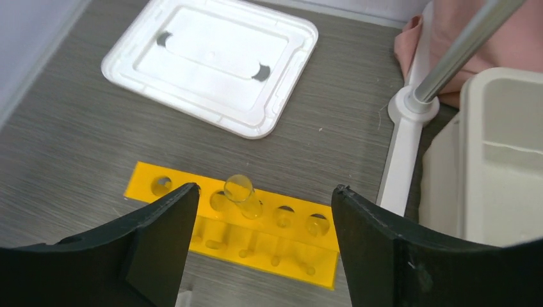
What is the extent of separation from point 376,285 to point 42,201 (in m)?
0.450

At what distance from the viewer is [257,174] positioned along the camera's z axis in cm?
37.2

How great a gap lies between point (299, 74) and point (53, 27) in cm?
49.3

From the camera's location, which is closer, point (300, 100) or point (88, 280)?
point (88, 280)

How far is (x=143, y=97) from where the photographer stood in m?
0.424

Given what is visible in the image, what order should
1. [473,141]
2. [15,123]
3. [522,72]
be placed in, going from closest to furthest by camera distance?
[473,141] → [522,72] → [15,123]

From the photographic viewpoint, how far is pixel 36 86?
445 mm

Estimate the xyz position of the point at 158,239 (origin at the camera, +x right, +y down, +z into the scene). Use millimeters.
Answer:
(-39, 30, 98)

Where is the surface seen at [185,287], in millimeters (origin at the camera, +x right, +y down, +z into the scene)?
(-99, 157, 330)

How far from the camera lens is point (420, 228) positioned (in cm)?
8.7

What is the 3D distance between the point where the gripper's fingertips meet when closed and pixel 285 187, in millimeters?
217

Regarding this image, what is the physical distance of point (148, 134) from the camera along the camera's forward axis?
402 millimetres

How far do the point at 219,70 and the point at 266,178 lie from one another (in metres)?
0.188

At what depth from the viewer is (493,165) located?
0.350 m

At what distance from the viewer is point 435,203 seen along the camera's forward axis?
294 mm

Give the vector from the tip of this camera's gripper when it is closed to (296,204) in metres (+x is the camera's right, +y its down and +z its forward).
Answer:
(0.030, 0.027, 0.116)

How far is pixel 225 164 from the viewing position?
379mm

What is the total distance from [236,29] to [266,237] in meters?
0.332

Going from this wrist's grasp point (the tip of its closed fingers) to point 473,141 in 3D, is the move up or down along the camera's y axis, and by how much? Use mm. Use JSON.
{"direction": "up", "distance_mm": 30}

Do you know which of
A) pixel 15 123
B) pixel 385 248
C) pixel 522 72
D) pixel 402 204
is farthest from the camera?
pixel 15 123

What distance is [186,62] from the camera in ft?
1.433

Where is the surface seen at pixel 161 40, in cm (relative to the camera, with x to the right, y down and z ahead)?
(-17.6, -19.2, 45.4)

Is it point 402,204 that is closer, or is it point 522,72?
point 522,72

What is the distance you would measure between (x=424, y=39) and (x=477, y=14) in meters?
0.172

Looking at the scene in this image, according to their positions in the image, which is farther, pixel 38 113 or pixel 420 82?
pixel 38 113

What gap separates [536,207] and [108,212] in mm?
539

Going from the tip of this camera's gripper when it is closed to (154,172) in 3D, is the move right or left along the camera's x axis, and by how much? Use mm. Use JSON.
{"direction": "left", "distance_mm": 114}
